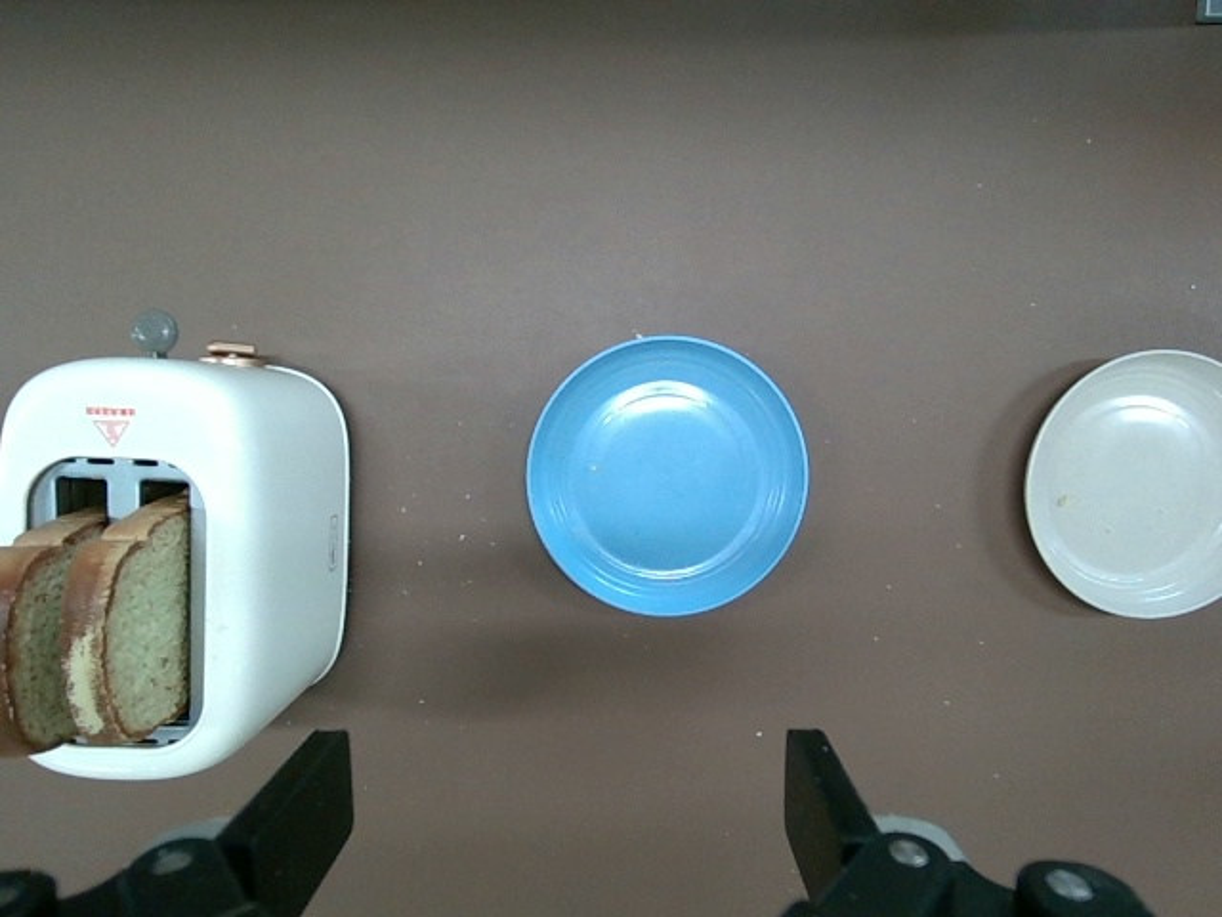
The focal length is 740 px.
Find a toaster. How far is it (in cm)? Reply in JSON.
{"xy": [239, 430], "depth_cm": 38.1}
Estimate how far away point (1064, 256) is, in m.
0.545
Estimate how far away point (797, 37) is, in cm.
52.5
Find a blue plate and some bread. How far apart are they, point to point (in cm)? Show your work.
Blue plate: pixel (669, 469), depth ≈ 54.0 cm
Bread: pixel (128, 581), depth ≈ 33.2 cm
Difference across the image ≈ 26.4 cm
Depth difference = 54.0 - 33.2 = 20.8 cm
Straight-line distance = √(difference across the image² + depth difference²) = √(26.4² + 20.8²) = 33.6 cm
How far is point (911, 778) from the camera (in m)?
0.574
